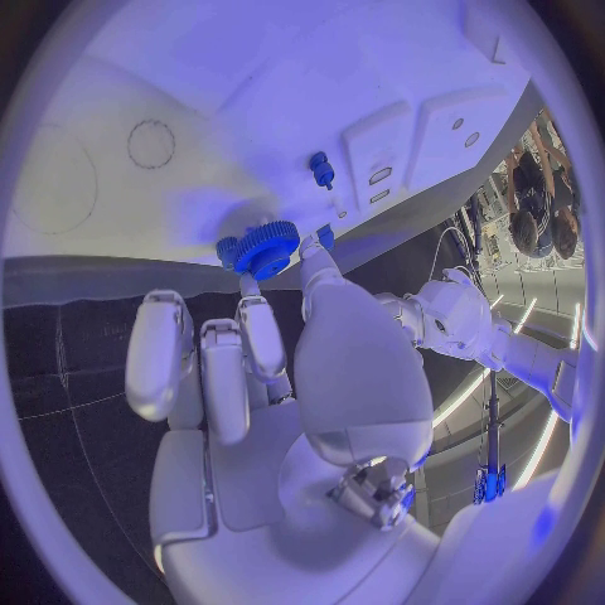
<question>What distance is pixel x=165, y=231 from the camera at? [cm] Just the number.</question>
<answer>10.1</answer>
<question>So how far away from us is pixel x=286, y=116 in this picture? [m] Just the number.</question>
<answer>0.070</answer>
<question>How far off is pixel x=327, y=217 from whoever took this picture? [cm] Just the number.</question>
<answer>19.1</answer>
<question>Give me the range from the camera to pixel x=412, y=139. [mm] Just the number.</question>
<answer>97</answer>
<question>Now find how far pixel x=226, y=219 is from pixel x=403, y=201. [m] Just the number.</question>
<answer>0.246</answer>
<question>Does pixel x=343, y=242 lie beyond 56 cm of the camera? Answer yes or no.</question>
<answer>No</answer>
